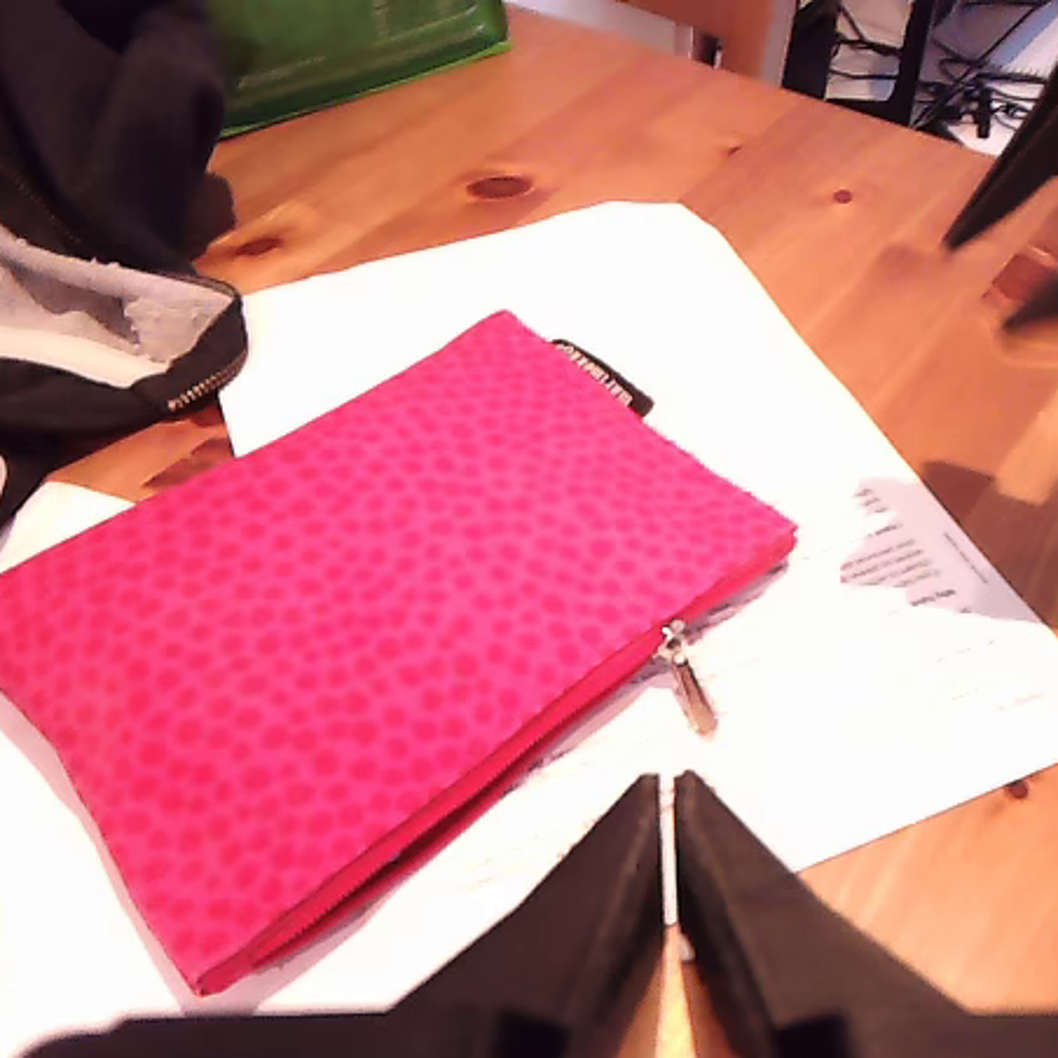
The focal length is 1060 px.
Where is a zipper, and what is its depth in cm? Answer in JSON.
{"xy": [502, 764], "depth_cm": 26.9}
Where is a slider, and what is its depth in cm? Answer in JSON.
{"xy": [677, 635], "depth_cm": 29.6}
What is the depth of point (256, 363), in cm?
40.2
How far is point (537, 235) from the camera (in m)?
0.46
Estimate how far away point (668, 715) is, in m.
0.30
